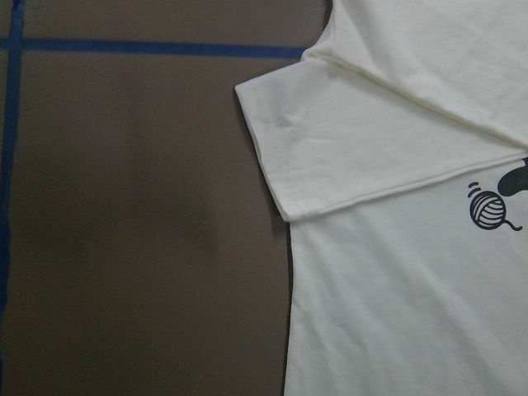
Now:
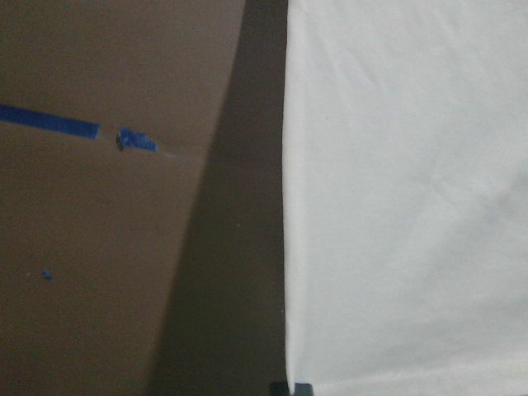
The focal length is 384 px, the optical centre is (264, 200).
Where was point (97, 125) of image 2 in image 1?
out of view
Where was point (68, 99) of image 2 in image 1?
out of view
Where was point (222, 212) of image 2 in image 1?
out of view
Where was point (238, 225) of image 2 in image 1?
out of view
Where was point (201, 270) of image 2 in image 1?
out of view
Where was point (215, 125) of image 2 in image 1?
out of view
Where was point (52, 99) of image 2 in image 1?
out of view
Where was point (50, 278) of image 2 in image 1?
out of view
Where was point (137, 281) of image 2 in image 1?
out of view
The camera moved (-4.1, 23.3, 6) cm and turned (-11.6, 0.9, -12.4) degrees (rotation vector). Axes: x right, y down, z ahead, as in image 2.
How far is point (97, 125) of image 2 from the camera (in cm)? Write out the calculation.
Same point in image 1: out of view, so can't triangulate
Depth by eye ≈ 24.2 cm
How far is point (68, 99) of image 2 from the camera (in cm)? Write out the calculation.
Same point in image 1: out of view, so can't triangulate
Depth by eye ≈ 23.8 cm
